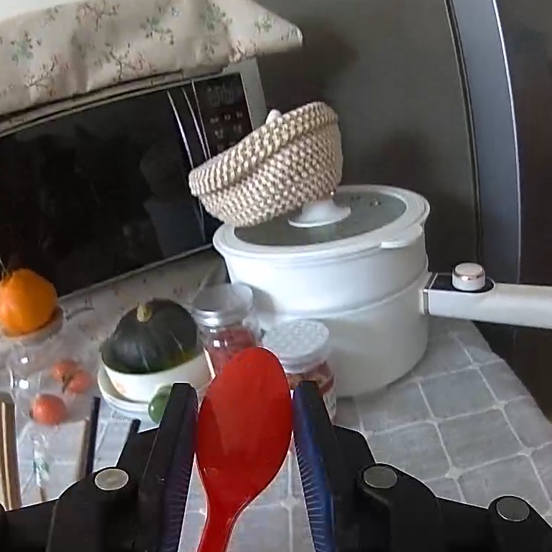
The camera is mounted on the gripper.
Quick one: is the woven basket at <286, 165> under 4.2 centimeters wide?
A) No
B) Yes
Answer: A) No
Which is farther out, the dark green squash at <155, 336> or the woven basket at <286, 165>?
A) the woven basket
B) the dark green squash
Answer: B) the dark green squash
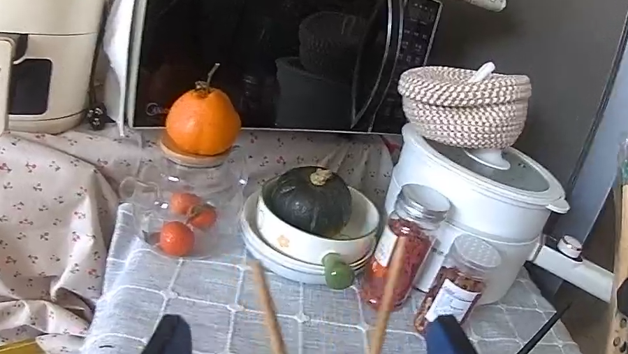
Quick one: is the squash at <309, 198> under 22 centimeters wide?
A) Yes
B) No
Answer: A) Yes
